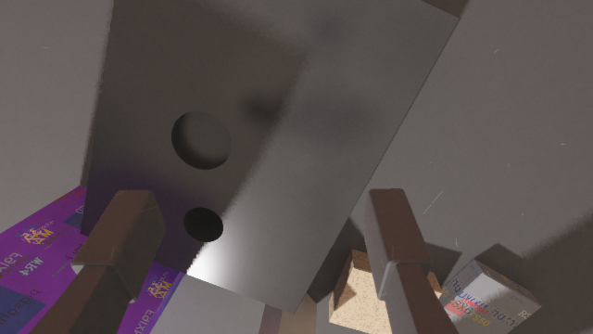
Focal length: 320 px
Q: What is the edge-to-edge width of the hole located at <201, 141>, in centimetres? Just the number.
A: 3.2
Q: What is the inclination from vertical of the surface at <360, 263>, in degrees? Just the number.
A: 0
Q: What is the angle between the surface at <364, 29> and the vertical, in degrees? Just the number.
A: 90
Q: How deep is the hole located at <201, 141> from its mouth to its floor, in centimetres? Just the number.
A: 0.8
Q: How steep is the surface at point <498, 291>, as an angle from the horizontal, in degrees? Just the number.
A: 0
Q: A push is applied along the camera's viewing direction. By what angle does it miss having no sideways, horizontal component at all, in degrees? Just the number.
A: 23
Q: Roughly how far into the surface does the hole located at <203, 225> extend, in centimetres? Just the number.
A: 2.4
